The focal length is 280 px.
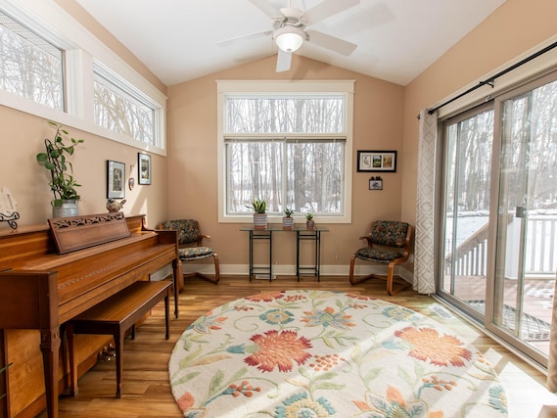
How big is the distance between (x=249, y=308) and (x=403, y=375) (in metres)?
1.61

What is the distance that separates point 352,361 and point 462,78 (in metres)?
2.95

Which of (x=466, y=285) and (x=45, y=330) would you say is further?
(x=466, y=285)

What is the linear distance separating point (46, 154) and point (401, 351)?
3.00 m

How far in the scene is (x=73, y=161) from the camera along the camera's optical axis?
7.60 feet

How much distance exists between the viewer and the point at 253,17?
2996 mm

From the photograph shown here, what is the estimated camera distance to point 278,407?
1643 millimetres

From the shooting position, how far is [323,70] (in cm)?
421

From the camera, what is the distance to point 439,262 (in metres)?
3.54

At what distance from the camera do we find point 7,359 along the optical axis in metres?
1.36

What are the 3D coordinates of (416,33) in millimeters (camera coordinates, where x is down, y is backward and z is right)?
(-1874, -3018, 1473)

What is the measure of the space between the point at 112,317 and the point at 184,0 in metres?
2.73

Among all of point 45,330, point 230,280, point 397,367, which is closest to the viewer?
point 45,330

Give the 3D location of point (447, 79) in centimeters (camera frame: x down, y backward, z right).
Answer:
(-146, -318, 190)

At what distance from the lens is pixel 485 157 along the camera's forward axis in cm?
282

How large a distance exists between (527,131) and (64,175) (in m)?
3.74

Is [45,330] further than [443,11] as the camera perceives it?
No

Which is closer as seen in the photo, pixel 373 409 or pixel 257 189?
pixel 373 409

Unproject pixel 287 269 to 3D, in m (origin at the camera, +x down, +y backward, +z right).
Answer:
(0.94, -4.33, 0.13)

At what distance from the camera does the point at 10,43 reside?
1.89 meters

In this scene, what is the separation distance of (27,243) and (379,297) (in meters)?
3.41

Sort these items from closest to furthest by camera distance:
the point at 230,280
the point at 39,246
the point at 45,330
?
the point at 45,330 → the point at 39,246 → the point at 230,280

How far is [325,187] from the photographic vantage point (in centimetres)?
441
